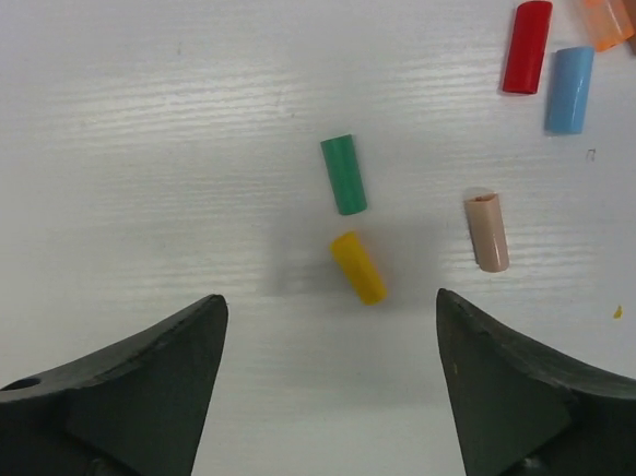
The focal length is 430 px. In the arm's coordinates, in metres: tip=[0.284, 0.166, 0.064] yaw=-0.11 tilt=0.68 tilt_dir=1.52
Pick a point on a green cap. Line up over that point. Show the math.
Green cap: at (339, 151)
Where the gripper would land: (337, 274)
Offset right in the picture: about 0.002 m
Offset up in the picture: about 0.053 m
Picture right, in the arm's axes = (cos(yaw), sin(yaw)) = (cos(-0.11), sin(-0.11)) = (0.994, -0.110)
Picture up, in the arm's axes = (-sin(yaw), cos(yaw)) = (0.110, 0.994)
Move = offset right * picture right + offset up * picture up = 0.002 * (0.994, -0.110) + 0.053 * (0.110, 0.994) = (0.008, 0.052) m
Target = tip + move = (0.284, 0.166) + (0.008, 0.052) = (0.292, 0.218) m
Distance to move = sqrt(0.008^2 + 0.052^2) = 0.053 m
Already lined up (within 0.02 m)? 0.053 >= 0.02, so no
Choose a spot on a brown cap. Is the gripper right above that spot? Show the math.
Brown cap: at (482, 209)
Where the gripper would land: (337, 274)
Offset right in the picture: about 0.058 m
Offset up in the picture: about 0.029 m
Picture right, in the arm's axes = (cos(yaw), sin(yaw)) = (cos(-0.11), sin(-0.11)) = (0.994, -0.110)
Picture up, in the arm's axes = (-sin(yaw), cos(yaw)) = (0.110, 0.994)
Move = offset right * picture right + offset up * picture up = 0.058 * (0.994, -0.110) + 0.029 * (0.110, 0.994) = (0.061, 0.022) m
Target = tip + move = (0.284, 0.166) + (0.061, 0.022) = (0.345, 0.188) m
Distance to move = sqrt(0.061^2 + 0.022^2) = 0.065 m
Lined up (within 0.02 m)? 0.065 >= 0.02, so no
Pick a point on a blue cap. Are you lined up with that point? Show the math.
Blue cap: at (569, 81)
Where the gripper would land: (337, 274)
Offset right in the picture: about 0.087 m
Offset up in the picture: about 0.076 m
Picture right, in the arm's axes = (cos(yaw), sin(yaw)) = (cos(-0.11), sin(-0.11)) = (0.994, -0.110)
Picture up, in the arm's axes = (-sin(yaw), cos(yaw)) = (0.110, 0.994)
Move = offset right * picture right + offset up * picture up = 0.087 * (0.994, -0.110) + 0.076 * (0.110, 0.994) = (0.095, 0.066) m
Target = tip + move = (0.284, 0.166) + (0.095, 0.066) = (0.379, 0.232) m
Distance to move = sqrt(0.095^2 + 0.066^2) = 0.116 m
Lined up (within 0.02 m)? 0.116 >= 0.02, so no
